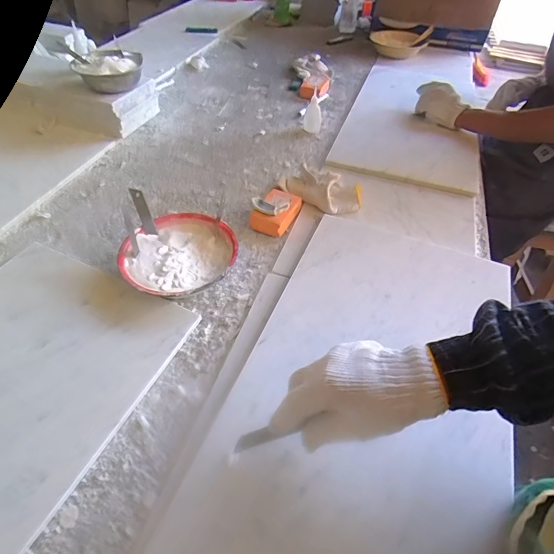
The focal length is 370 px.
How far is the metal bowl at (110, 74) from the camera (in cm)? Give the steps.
Edge pixels: (69, 65), (142, 65)
True span ≈ 15.5 cm
Span in the image = 142 - 69 = 73 px
Distance from the camera = focal length × true span / span in the image = 370 × 15.5 / 73 = 78.6 cm
